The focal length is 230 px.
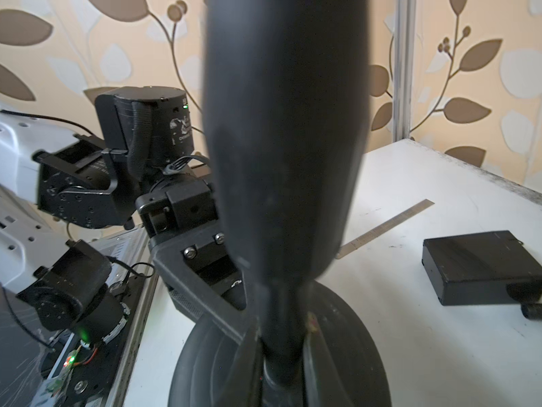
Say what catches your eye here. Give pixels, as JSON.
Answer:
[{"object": "pole", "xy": [285, 141]}]

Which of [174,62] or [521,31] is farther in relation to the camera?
[174,62]

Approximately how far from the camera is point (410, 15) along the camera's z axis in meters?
0.508

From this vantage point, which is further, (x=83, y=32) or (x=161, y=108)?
(x=83, y=32)

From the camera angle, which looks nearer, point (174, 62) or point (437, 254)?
point (437, 254)

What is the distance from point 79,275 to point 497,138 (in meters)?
0.738

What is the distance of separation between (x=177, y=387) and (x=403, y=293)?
0.301 meters

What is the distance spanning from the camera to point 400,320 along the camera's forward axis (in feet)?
0.934

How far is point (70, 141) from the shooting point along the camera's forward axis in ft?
0.784

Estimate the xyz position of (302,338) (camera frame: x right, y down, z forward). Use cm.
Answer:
(1.0, 3.7, 6.8)

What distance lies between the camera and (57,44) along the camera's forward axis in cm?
46.0

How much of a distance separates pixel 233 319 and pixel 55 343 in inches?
16.25

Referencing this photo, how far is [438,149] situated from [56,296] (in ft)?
2.564

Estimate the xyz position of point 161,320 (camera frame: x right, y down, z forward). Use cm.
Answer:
(-18.3, 18.3, 39.2)

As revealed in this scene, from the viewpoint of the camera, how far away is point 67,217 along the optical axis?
9.23 inches

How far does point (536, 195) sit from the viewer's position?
0.365 meters

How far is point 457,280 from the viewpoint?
0.260 metres

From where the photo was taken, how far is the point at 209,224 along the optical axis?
0.567 ft
